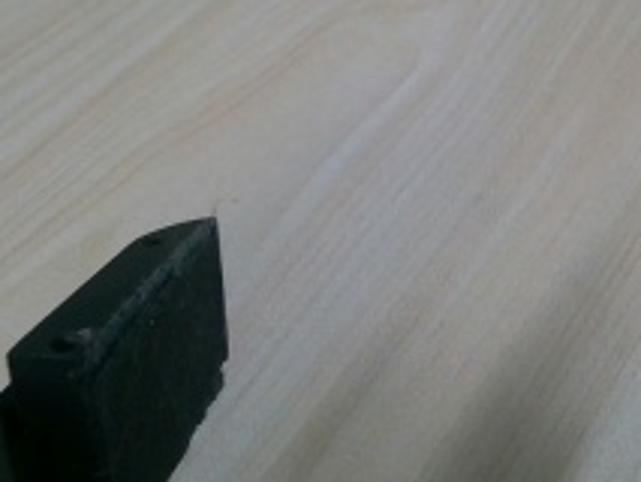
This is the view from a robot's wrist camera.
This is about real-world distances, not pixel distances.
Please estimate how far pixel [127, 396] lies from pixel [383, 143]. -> ~10.4cm.
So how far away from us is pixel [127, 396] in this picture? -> ~7.4cm.
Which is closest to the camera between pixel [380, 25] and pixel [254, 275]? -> Pixel [254, 275].
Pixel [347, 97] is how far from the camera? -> ~16.9cm.
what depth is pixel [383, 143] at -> ~16.2cm.
